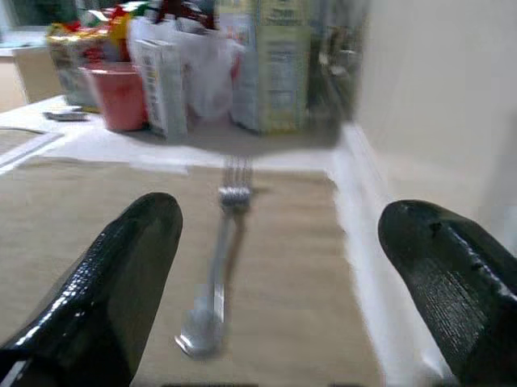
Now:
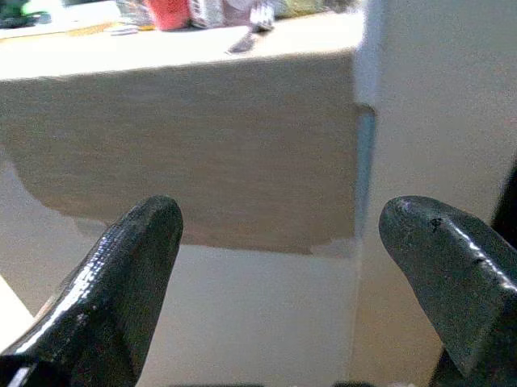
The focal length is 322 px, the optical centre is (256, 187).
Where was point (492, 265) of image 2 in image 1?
on the gripper
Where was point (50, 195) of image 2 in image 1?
out of view
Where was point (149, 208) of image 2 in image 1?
on the gripper
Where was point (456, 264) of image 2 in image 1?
on the gripper
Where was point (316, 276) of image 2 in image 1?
out of view
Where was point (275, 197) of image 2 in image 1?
out of view
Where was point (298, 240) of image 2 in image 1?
out of view
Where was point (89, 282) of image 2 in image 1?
on the gripper
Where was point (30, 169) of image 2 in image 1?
out of view
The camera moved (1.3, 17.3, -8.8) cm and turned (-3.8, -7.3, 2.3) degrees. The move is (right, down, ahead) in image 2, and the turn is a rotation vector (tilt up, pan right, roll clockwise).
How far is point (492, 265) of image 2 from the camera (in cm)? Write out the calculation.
Match in image 1: it moves with the camera, so can't triangulate
Depth ~ 6.3 cm
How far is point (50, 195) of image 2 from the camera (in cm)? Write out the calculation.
Match in image 1: out of view, so can't triangulate
Depth ~ 35.6 cm
